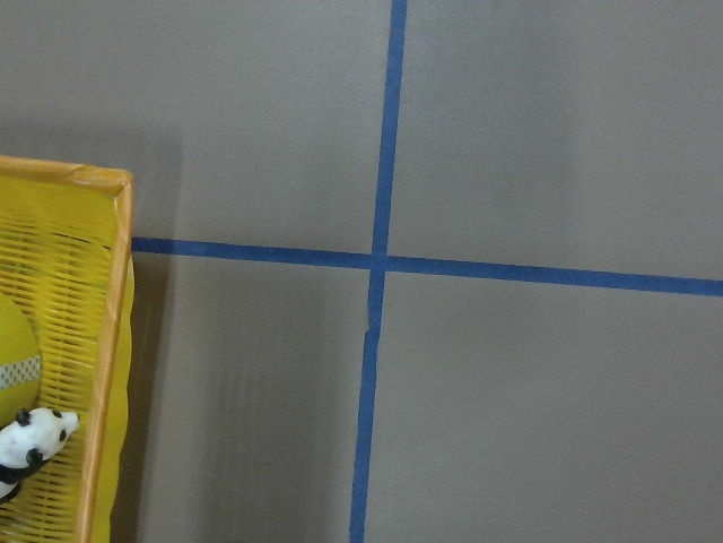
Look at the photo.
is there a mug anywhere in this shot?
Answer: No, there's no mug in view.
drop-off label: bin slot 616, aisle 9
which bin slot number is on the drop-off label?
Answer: The label gives bin slot 616.
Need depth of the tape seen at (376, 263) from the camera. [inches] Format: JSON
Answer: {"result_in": 13.6}
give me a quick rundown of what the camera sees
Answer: A grey surface is divided by blue lines that cross near the middle of the view. On the left, partly cut off, is a yellow basket with a tan rim. It holds a black and white toy panda and a rounded yellow-green object with a pale patterned band.
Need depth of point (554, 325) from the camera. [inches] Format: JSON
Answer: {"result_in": 13.3}
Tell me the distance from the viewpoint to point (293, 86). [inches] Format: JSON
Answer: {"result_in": 13.9}
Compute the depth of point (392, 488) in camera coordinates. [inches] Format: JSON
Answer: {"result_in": 13.4}
